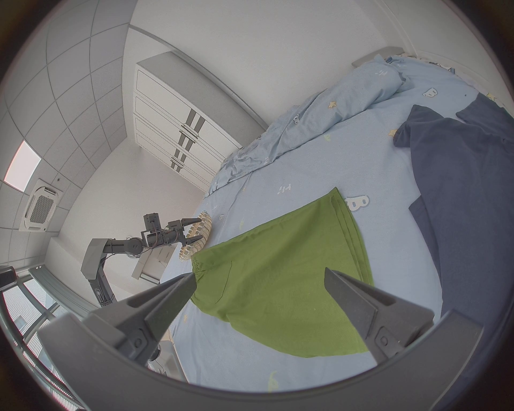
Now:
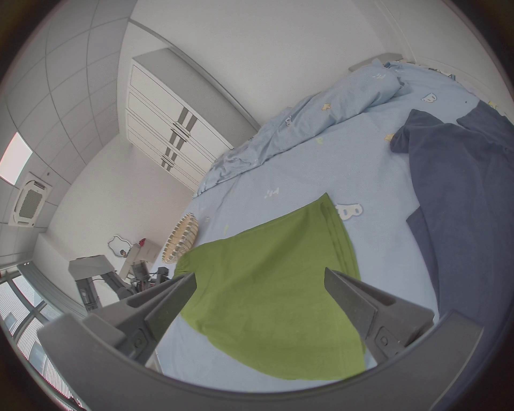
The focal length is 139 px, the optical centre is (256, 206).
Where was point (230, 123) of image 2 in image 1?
[237, 123]
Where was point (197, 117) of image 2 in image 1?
[205, 119]
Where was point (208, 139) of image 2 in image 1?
[217, 139]
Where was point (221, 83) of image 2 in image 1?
[226, 83]
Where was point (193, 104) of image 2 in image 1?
[200, 106]
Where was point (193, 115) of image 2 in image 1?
[200, 117]
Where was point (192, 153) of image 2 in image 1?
[201, 153]
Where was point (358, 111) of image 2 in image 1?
[363, 108]
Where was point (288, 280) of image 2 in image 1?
[304, 266]
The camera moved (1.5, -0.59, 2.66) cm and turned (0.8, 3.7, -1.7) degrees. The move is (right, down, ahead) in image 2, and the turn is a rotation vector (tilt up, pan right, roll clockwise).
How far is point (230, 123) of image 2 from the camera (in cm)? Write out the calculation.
Same point in image 1: (237, 123)
Lens distortion: too large to triangulate
Estimated depth ≈ 134.6 cm
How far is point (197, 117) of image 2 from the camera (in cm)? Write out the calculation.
Same point in image 1: (205, 119)
Lens distortion: too large to triangulate
Estimated depth ≈ 114.1 cm
